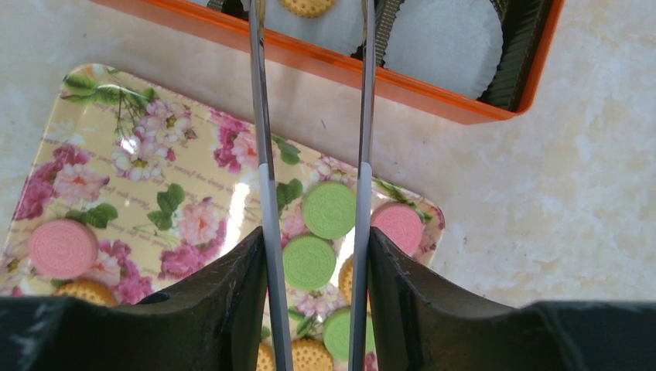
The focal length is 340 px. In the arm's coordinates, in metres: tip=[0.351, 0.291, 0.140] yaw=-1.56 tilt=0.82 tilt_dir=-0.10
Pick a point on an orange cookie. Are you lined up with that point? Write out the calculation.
Orange cookie: pixel (87, 290)
Going straight down, the gripper lands at: (305, 206)
Error right in the image ≈ -0.159 m
Error up in the image ≈ -0.059 m
Image right, in the arm's axes = (cos(yaw), sin(yaw)) = (cos(-1.56), sin(-1.56)) = (0.011, -1.000)
Image up, in the arm's axes = (-sin(yaw), cos(yaw)) = (1.000, 0.011)
Move = error right × image right + error up × image up = -0.159 × (0.011, -1.000) + (-0.059) × (1.000, 0.011) = (-0.061, 0.158) m
New position = tip + move = (0.351, 0.291) + (-0.061, 0.158) = (0.290, 0.449) m
Length of the move = √((-0.061)² + 0.158²) = 0.169 m
Lined up (within 0.02 m)? 0.169 ≥ 0.02, so no
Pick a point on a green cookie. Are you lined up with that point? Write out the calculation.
Green cookie: pixel (329, 202)
Going straight down, the gripper lands at: (305, 206)
Error right in the image ≈ 0.018 m
Error up in the image ≈ 0.003 m
Image right, in the arm's axes = (cos(yaw), sin(yaw)) = (cos(-1.56), sin(-1.56)) = (0.011, -1.000)
Image up, in the arm's axes = (-sin(yaw), cos(yaw)) = (1.000, 0.011)
Move = error right × image right + error up × image up = 0.018 × (0.011, -1.000) + 0.003 × (1.000, 0.011) = (0.003, -0.018) m
New position = tip + move = (0.351, 0.291) + (0.003, -0.018) = (0.354, 0.273) m
Length of the move = √(0.003² + (-0.018)²) = 0.018 m
Lined up (within 0.02 m)? 0.018 < 0.02, so yes
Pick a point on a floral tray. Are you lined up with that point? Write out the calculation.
Floral tray: pixel (144, 170)
Going straight down, the gripper lands at: (305, 206)
Error right in the image ≈ -0.120 m
Error up in the image ≈ 0.028 m
Image right, in the arm's axes = (cos(yaw), sin(yaw)) = (cos(-1.56), sin(-1.56)) = (0.011, -1.000)
Image up, in the arm's axes = (-sin(yaw), cos(yaw)) = (1.000, 0.011)
Move = error right × image right + error up × image up = -0.120 × (0.011, -1.000) + 0.028 × (1.000, 0.011) = (0.027, 0.120) m
New position = tip + move = (0.351, 0.291) + (0.027, 0.120) = (0.378, 0.411) m
Length of the move = √(0.027² + 0.120²) = 0.123 m
Lined up (within 0.02 m)? 0.123 ≥ 0.02, so no
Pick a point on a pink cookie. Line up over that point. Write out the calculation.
Pink cookie: pixel (62, 243)
Going straight down, the gripper lands at: (305, 206)
Error right in the image ≈ -0.176 m
Error up in the image ≈ -0.024 m
Image right, in the arm's axes = (cos(yaw), sin(yaw)) = (cos(-1.56), sin(-1.56)) = (0.011, -1.000)
Image up, in the arm's axes = (-sin(yaw), cos(yaw)) = (1.000, 0.011)
Move = error right × image right + error up × image up = -0.176 × (0.011, -1.000) + (-0.024) × (1.000, 0.011) = (-0.026, 0.176) m
New position = tip + move = (0.351, 0.291) + (-0.026, 0.176) = (0.325, 0.467) m
Length of the move = √((-0.026)² + 0.176²) = 0.178 m
Lined up before moving (within 0.02 m)? 0.178 ≥ 0.02, so no
